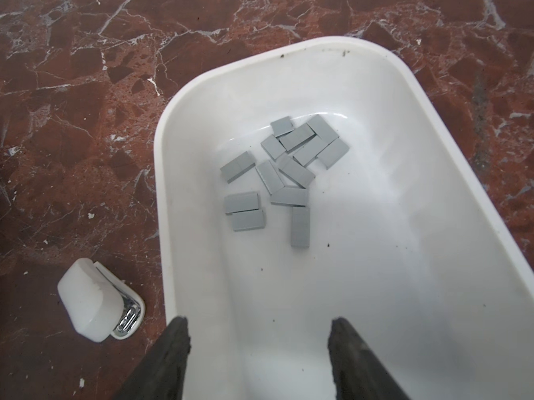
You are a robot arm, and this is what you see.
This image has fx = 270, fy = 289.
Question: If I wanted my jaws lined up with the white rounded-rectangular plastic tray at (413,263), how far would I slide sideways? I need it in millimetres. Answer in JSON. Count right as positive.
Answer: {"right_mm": 107}

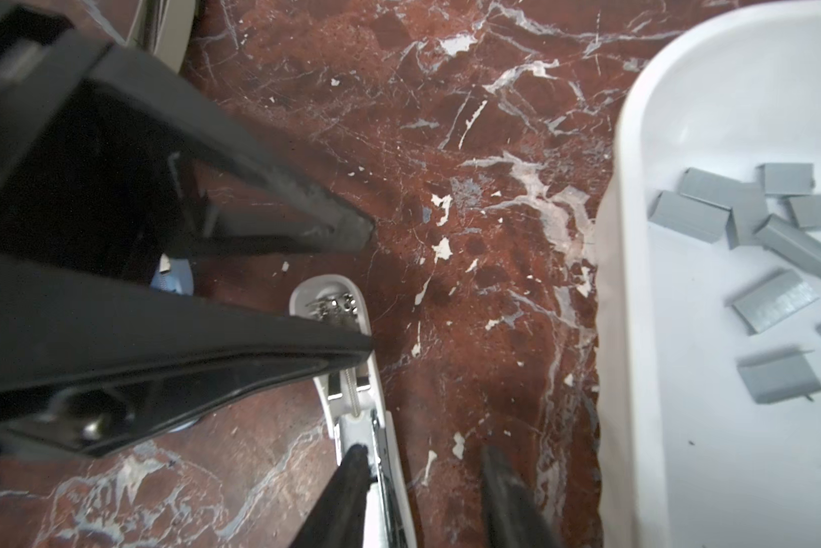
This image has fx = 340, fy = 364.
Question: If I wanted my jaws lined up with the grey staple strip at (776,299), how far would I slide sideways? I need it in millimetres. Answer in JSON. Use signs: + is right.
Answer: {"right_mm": 137}

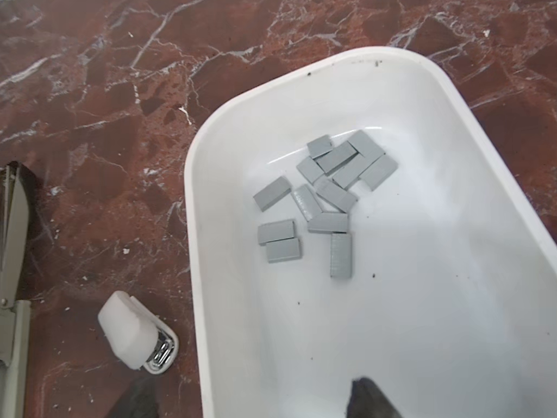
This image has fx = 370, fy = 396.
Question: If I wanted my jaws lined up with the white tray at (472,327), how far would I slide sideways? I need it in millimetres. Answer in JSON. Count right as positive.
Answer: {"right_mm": 125}

